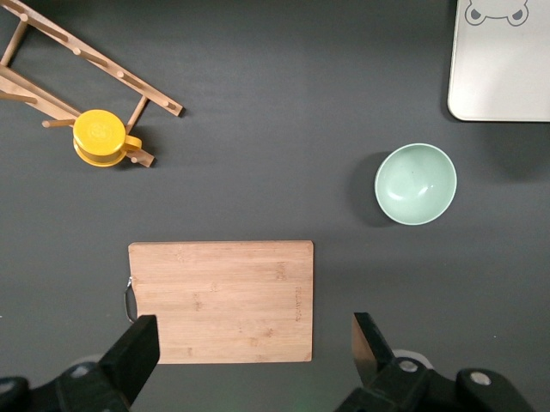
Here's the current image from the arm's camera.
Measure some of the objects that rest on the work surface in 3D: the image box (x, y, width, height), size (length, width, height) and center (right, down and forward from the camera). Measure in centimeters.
mint green bowl: [375, 143, 82, 82]; [12.8, 12.7, 4.8]; [23.5, -3.7, 56.9] cm

